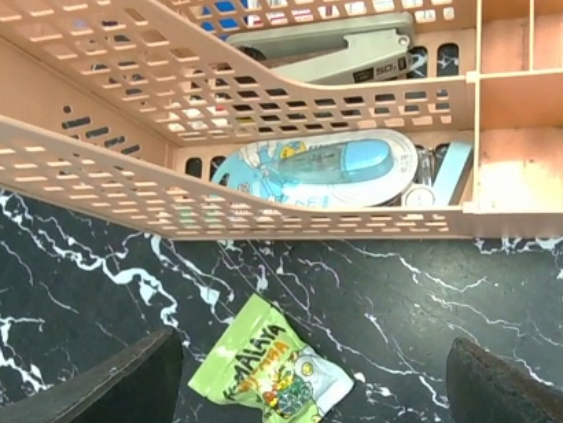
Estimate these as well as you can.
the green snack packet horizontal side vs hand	Left.
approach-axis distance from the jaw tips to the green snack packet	12.6 cm.
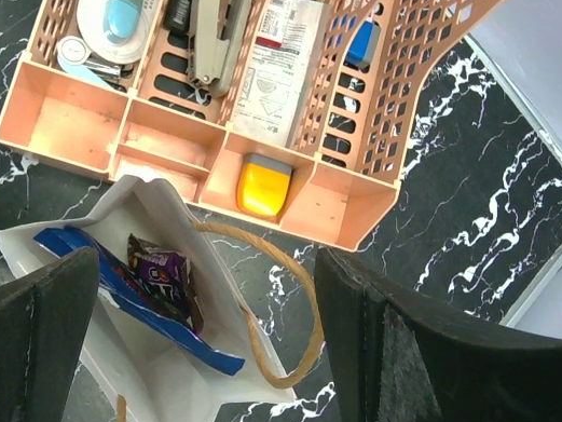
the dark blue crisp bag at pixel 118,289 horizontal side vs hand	Left.
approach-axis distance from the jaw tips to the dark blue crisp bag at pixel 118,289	3.4 cm.
